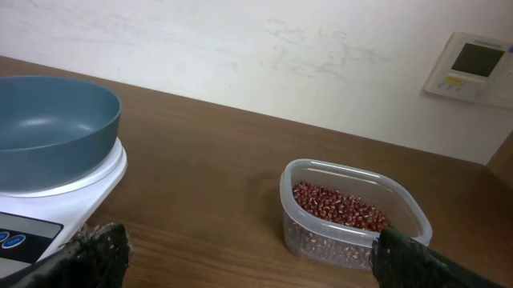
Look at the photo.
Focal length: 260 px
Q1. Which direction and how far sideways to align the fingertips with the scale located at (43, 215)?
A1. 0.204 metres to the left

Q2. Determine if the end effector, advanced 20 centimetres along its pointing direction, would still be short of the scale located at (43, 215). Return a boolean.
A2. False

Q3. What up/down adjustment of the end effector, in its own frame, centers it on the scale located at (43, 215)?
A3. 0.096 metres down

